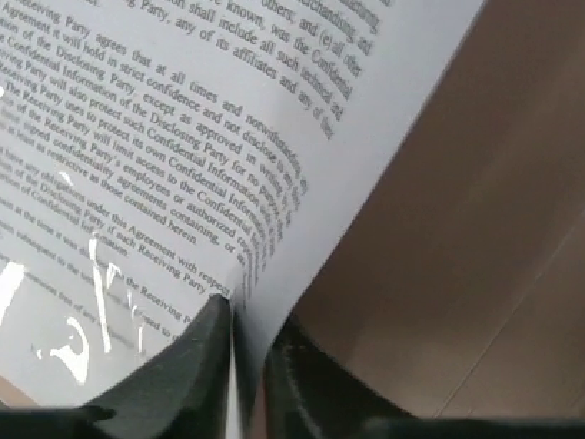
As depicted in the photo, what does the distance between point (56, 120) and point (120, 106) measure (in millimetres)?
23

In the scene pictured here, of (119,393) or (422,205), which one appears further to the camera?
(422,205)

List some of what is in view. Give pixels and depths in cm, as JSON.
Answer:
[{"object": "printed sheet", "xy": [60, 112], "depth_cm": 15.2}]

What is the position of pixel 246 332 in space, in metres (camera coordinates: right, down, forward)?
(-0.011, 0.027, 0.135)

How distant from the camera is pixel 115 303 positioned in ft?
0.54

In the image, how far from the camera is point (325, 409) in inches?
3.03

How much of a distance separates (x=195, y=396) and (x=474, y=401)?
7.8cm

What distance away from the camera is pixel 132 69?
13.8 cm

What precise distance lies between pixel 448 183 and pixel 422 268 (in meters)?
0.02

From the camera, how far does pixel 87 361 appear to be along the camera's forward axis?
0.590 ft

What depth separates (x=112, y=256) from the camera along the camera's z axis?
0.16 m

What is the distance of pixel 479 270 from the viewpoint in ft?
0.41

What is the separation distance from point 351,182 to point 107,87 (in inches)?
2.75

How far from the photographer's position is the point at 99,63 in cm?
14.2

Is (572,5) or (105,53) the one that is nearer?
(572,5)

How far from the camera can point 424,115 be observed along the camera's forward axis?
12.1cm

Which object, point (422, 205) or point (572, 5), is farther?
point (422, 205)

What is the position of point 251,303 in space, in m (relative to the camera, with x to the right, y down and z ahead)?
(-0.010, 0.021, 0.136)
